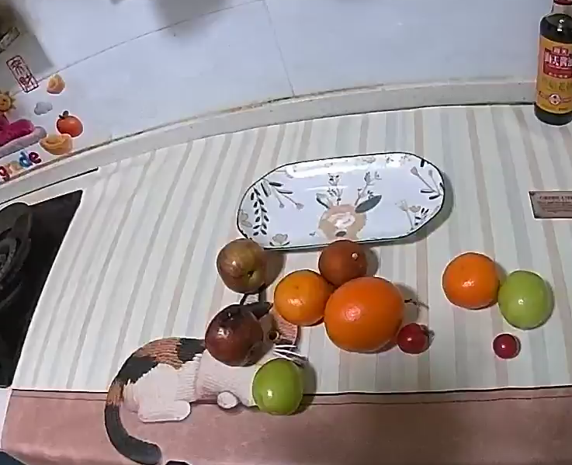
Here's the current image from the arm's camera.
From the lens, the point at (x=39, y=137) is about 0.910 m away.
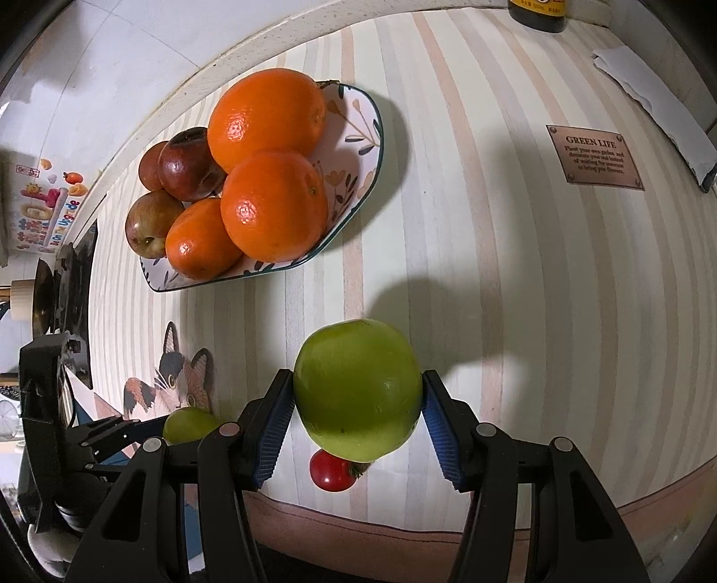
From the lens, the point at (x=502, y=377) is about 0.136 m away.
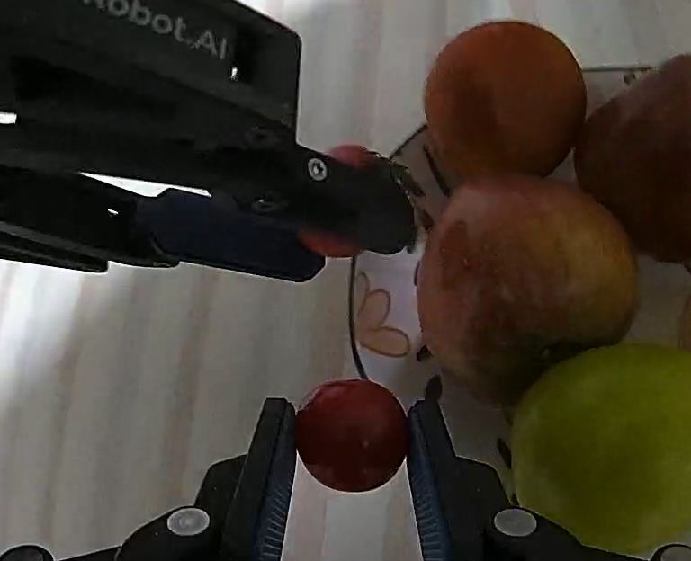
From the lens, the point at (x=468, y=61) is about 0.160 m away.
